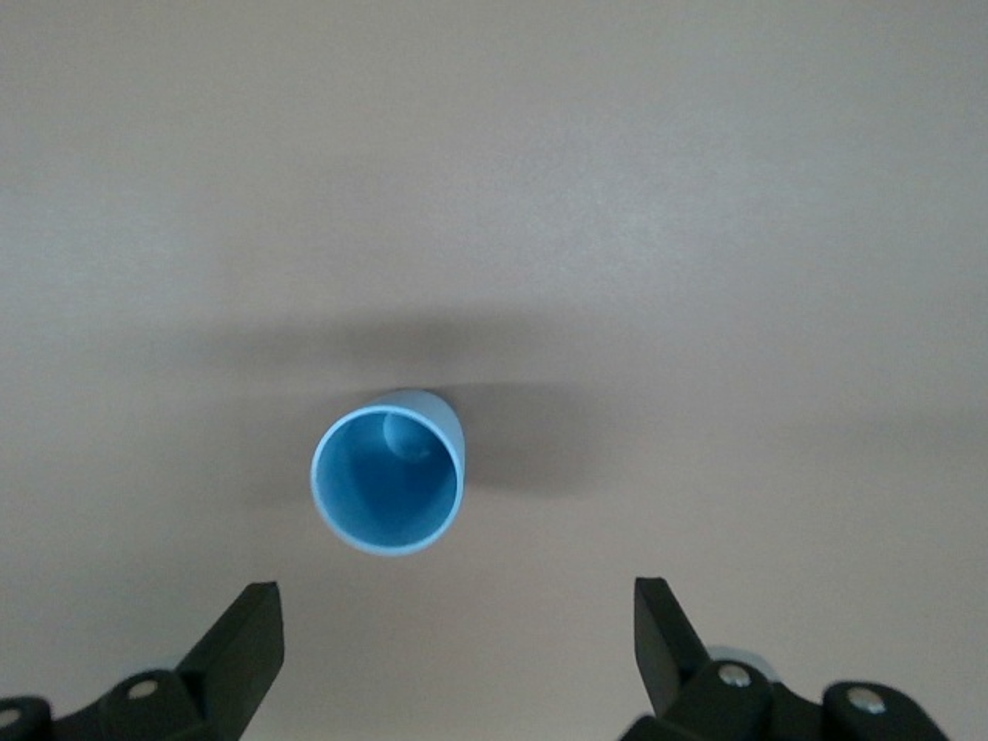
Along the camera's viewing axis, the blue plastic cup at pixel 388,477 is 38.5 cm out.
